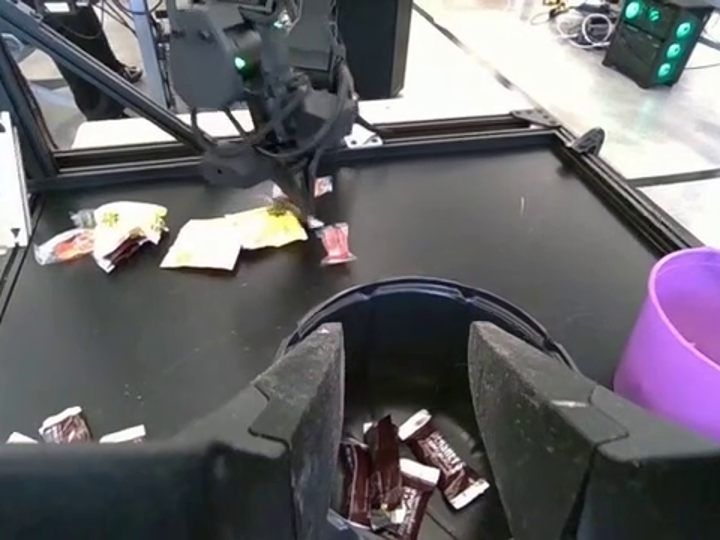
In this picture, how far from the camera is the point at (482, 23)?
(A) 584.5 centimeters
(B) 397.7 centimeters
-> B
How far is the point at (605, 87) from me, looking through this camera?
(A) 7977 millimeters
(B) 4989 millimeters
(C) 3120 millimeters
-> C
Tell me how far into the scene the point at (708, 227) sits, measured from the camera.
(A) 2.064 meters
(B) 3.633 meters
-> A
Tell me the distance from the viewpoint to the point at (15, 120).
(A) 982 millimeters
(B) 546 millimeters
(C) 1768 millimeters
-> B
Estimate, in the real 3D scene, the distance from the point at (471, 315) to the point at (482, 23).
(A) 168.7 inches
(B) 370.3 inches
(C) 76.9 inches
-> A
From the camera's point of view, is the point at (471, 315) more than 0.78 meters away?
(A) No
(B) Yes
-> A
